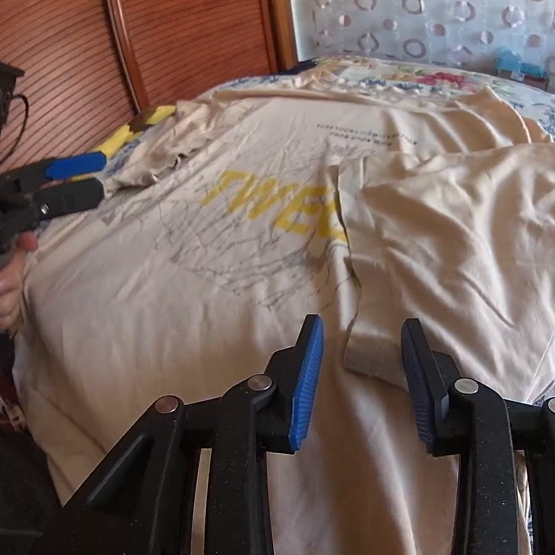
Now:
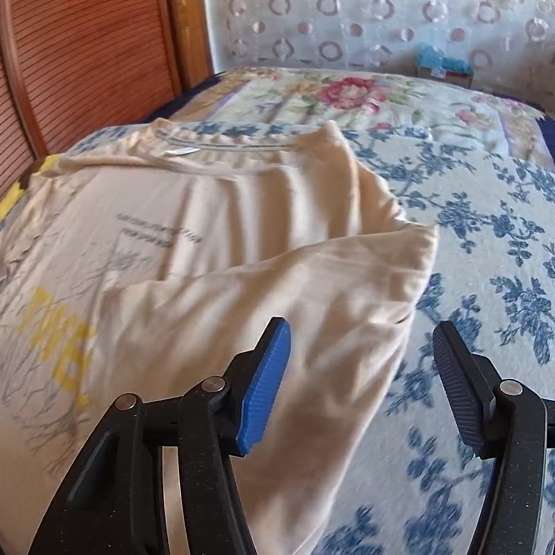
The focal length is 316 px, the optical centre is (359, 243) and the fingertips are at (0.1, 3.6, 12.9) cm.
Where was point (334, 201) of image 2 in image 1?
[512, 131]
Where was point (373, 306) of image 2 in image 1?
out of view
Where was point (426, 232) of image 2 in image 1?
out of view
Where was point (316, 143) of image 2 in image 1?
[480, 100]
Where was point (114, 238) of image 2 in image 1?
[322, 138]
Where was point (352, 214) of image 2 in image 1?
[528, 139]
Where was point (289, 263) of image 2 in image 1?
[504, 153]
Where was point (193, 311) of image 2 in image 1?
[440, 174]
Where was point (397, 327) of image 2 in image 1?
out of view
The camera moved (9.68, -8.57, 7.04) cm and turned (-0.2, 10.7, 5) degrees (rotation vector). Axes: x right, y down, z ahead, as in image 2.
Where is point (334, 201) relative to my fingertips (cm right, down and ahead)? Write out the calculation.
In image 1: (512, 131)
Lens distortion: too large to triangulate
Estimated depth ≈ 19.7 cm
Right of the camera = (x - centre x) × depth / focal length = (334 - 359) × 19.7 / 316 = -1.6 cm
Down from the camera = (y - centre y) × depth / focal length = (201 - 243) × 19.7 / 316 = -2.6 cm
Offset = (right, down, depth) - fingertips = (-1.6, -2.6, 19.7) - (0.1, 3.6, 12.9) = (-1.7, -6.2, 6.8) cm
Between the fingers? no
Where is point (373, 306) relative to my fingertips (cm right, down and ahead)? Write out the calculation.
In image 1: out of view, so can't triangulate
Estimated depth ≈ 14.8 cm
Right of the camera = (x - centre x) × depth / focal length = (373 - 359) × 14.8 / 316 = 0.7 cm
Down from the camera = (y - centre y) × depth / focal length = (306 - 243) × 14.8 / 316 = 3.0 cm
Offset = (right, down, depth) - fingertips = (0.7, 3.0, 14.8) - (0.1, 3.6, 12.9) = (0.6, -0.6, 1.9) cm
Between the fingers? no
